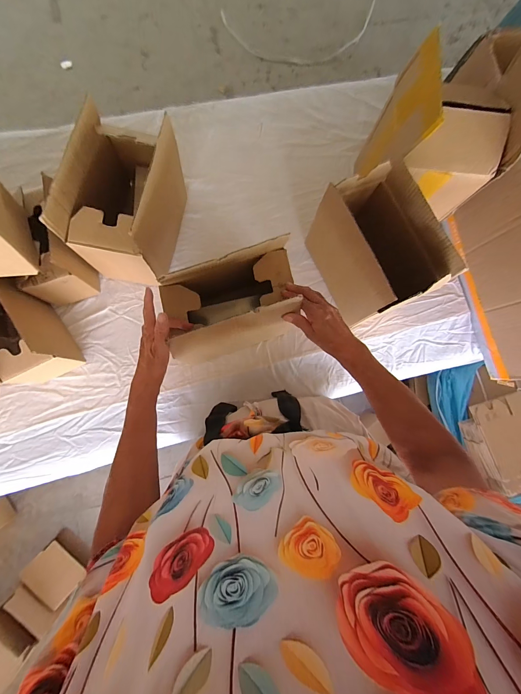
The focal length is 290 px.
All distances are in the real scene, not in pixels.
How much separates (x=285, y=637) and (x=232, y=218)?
0.725m

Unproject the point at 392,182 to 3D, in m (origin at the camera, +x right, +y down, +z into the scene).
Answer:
(0.250, -0.311, 0.544)

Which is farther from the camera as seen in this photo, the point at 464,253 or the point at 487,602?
the point at 464,253

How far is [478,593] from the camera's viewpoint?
0.555 feet

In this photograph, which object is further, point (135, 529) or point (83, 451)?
point (83, 451)

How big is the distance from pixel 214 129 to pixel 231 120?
52 millimetres

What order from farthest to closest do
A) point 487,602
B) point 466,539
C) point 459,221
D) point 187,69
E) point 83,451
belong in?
point 187,69
point 459,221
point 83,451
point 466,539
point 487,602

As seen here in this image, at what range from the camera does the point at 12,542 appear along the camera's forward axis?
1.150 metres

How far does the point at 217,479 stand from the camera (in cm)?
28.2

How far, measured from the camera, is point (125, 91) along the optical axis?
1522 millimetres

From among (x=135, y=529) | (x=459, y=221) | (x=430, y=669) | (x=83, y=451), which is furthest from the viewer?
(x=459, y=221)

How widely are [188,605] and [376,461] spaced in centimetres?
23.0

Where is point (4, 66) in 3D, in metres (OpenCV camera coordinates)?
(-1.277, -1.398, 1.433)

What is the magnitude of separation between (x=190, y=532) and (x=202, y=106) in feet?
3.057

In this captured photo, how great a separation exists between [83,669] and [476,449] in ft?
3.646

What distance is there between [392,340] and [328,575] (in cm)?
63.7

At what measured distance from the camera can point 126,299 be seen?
0.659 metres

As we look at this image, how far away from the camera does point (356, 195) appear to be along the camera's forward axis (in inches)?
23.33

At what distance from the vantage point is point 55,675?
0.197m

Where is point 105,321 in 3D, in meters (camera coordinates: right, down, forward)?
(-0.349, -0.058, 0.649)

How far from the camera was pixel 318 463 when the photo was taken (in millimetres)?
256

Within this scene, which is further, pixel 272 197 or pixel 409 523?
pixel 272 197

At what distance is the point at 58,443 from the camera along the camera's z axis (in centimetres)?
61.7
